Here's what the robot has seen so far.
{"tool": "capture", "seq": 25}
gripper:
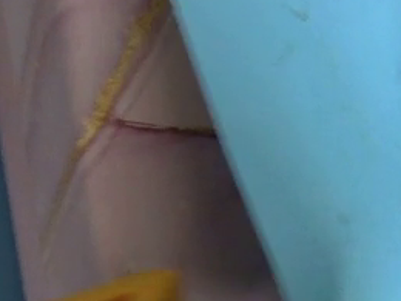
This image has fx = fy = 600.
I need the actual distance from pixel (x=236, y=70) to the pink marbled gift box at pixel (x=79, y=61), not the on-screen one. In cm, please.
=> Around 2.8 centimetres
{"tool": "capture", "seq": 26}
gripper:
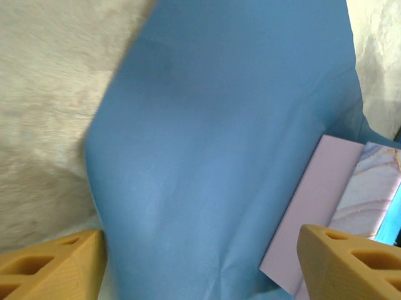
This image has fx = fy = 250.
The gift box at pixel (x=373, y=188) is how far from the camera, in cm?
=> Around 19.4 centimetres
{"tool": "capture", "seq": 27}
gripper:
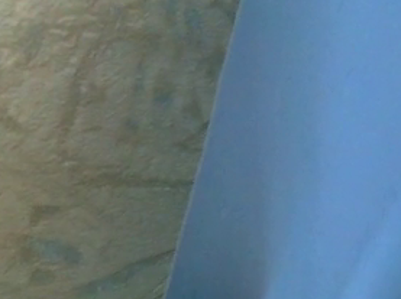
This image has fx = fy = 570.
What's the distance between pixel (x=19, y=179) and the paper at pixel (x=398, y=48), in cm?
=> Around 10.0 centimetres
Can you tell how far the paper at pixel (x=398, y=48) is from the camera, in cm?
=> Around 14.4 centimetres
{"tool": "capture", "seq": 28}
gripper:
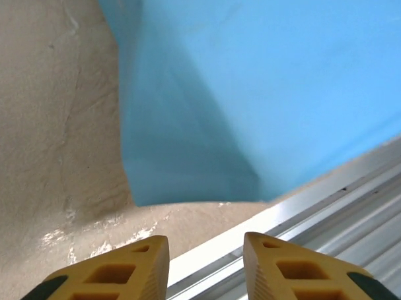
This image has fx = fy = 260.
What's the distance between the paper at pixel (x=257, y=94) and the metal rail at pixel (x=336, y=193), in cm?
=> Around 17.4 centimetres
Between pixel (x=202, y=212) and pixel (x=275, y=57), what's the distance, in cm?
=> Around 10.3 centimetres
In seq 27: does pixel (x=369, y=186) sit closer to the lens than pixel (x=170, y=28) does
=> No
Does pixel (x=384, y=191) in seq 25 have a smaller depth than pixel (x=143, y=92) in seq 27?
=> No
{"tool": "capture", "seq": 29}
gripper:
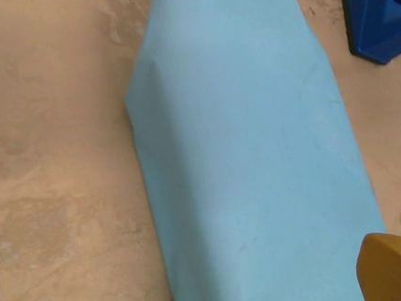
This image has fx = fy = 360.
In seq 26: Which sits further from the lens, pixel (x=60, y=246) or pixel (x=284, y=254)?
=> Pixel (x=284, y=254)
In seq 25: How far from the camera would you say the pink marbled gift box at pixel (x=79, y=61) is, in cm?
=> Around 9.9 centimetres
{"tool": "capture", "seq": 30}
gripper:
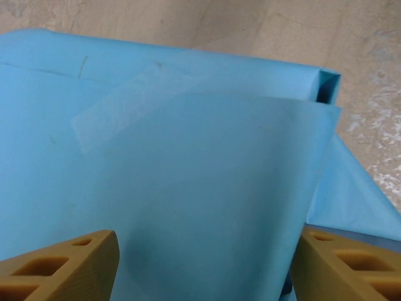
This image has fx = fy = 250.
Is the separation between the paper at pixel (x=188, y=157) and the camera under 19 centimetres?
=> Yes
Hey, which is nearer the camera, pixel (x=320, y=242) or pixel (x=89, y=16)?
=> Pixel (x=320, y=242)
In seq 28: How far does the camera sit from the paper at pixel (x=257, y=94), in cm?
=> Around 6.3 centimetres
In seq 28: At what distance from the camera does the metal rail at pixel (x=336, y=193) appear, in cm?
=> Around 20.1 centimetres
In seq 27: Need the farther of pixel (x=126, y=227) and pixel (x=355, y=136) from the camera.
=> Pixel (x=355, y=136)
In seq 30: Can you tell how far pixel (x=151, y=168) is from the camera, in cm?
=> Around 9.7 centimetres
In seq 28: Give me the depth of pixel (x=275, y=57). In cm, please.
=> Around 6.3 centimetres
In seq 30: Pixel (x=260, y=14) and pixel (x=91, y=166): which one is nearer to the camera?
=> Pixel (x=91, y=166)
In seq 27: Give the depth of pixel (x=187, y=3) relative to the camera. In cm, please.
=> Around 10.5 centimetres
